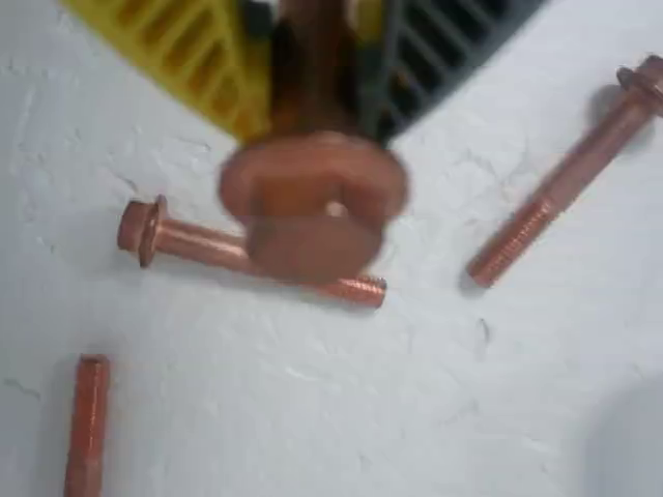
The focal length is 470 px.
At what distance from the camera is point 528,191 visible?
0.27m

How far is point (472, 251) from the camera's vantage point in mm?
264

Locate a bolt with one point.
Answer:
[312,207]

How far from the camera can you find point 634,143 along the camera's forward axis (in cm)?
26.6
